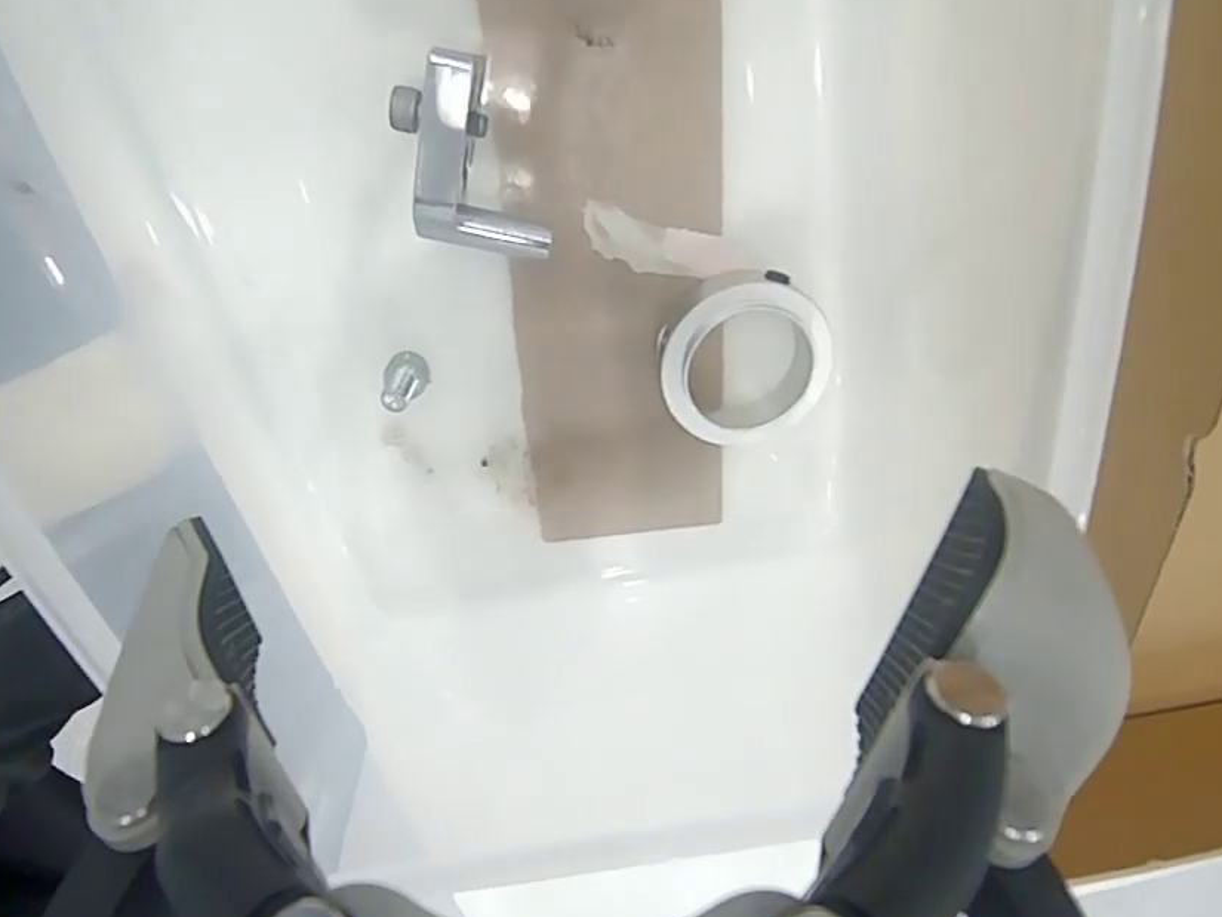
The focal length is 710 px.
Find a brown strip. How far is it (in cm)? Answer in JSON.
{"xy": [605, 22], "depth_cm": 16.6}
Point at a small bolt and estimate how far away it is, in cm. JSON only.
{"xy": [400, 374], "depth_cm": 20.4}
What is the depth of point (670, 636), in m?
0.27
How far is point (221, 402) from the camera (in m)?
0.21
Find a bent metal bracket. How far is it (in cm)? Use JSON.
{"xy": [455, 163], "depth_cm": 16.3}
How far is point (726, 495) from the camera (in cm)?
23.7
